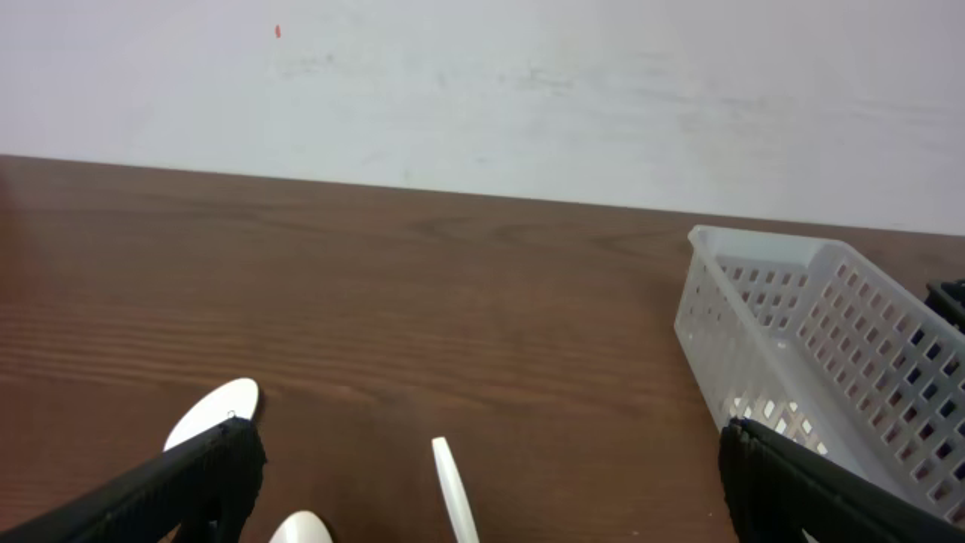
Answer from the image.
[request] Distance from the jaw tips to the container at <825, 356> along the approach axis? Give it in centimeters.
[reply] 23.1 centimeters.
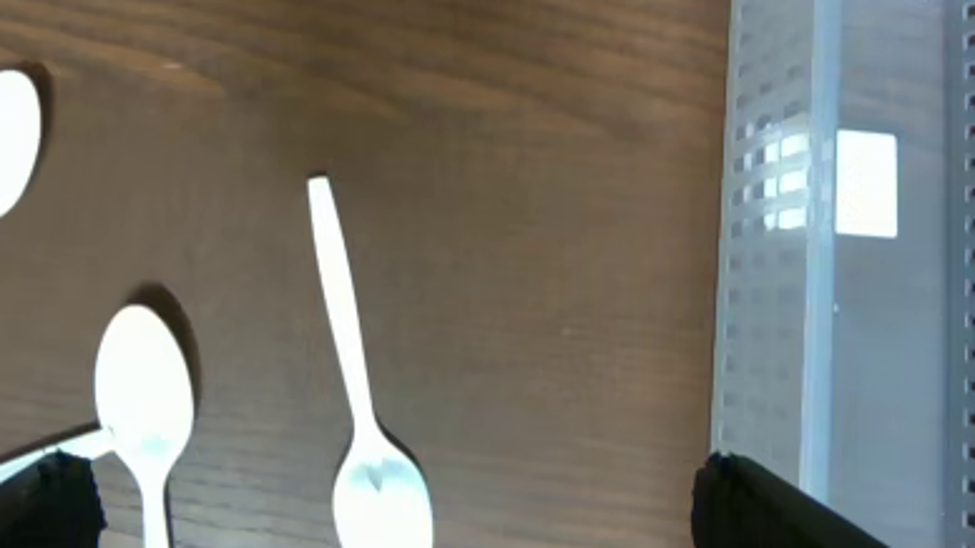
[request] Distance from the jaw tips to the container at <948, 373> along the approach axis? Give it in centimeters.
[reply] 20.9 centimeters.
